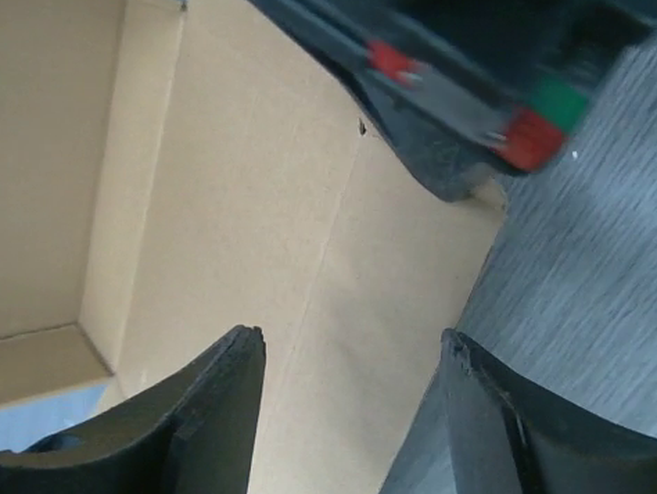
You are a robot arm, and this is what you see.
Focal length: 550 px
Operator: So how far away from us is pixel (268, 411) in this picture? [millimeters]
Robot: That's 293 mm.
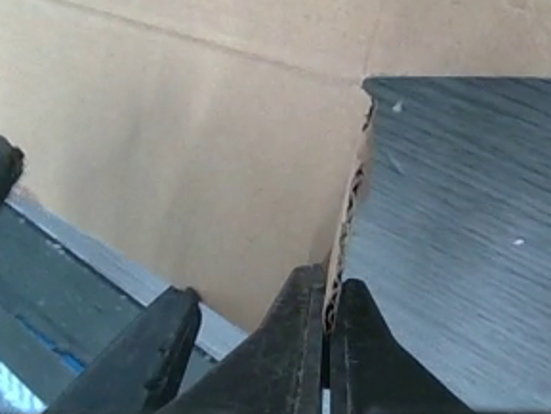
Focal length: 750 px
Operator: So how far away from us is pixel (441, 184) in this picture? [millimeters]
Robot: That's 202 mm.
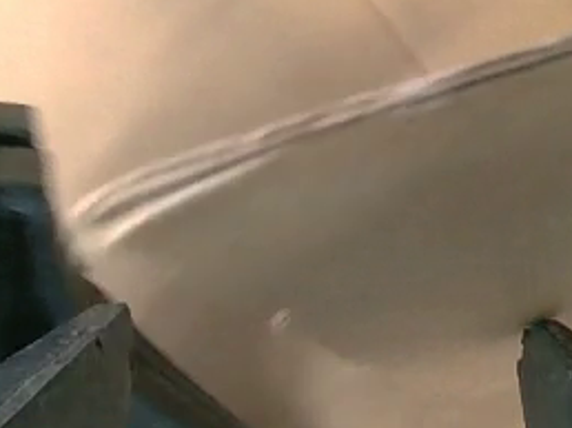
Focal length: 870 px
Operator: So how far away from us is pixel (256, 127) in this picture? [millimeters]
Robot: That's 250 mm.
